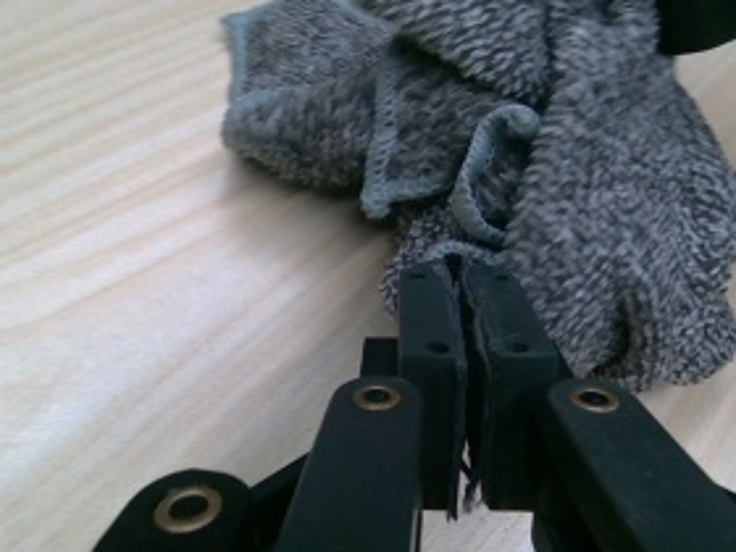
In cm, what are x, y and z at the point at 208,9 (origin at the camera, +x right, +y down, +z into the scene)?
(-5.5, -9.3, 20.3)

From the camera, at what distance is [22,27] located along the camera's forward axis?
7.06 inches

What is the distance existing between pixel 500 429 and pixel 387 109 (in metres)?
0.089

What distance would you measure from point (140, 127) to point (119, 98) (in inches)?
0.52

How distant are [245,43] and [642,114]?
0.131 metres

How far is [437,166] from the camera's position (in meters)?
0.126

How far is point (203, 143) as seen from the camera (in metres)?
0.168

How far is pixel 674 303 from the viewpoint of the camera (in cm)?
10.1

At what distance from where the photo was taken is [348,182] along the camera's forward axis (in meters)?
0.160

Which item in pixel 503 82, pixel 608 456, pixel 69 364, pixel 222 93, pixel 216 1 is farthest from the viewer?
pixel 216 1

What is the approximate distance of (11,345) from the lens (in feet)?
0.415

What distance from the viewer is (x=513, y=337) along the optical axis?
0.252 ft

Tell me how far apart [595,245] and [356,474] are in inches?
2.48

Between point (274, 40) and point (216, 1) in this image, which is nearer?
point (274, 40)

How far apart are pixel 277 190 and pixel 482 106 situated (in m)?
0.074

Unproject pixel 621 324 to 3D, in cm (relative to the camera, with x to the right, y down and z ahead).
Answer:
(4.8, 0.9, 10.4)

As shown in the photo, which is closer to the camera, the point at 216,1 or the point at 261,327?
the point at 261,327

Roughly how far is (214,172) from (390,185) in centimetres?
5.8

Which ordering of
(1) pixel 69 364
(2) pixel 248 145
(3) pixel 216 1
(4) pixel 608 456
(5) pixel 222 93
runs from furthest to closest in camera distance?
1. (3) pixel 216 1
2. (5) pixel 222 93
3. (2) pixel 248 145
4. (1) pixel 69 364
5. (4) pixel 608 456

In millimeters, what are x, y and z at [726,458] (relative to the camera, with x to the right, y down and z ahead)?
(95, 48, 144)

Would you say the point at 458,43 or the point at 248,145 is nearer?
the point at 458,43

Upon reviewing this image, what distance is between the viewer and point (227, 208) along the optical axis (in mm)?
157

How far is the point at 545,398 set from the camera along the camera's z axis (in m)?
0.068
